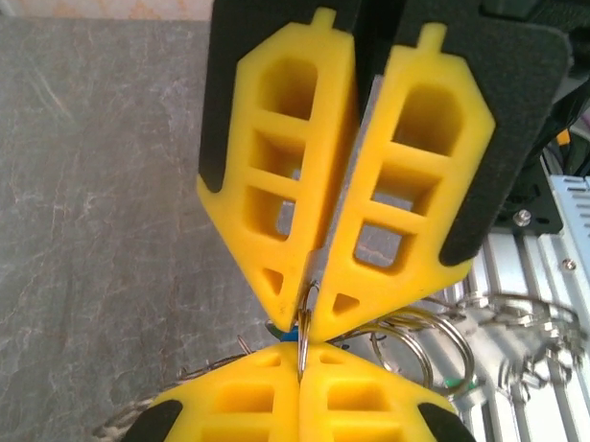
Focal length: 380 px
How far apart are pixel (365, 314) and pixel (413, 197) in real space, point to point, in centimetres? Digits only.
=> 2.6
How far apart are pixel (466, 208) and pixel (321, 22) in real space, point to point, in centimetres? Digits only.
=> 4.0
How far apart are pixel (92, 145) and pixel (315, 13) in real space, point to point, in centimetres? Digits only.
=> 42.1
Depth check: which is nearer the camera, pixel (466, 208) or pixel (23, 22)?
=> pixel (466, 208)
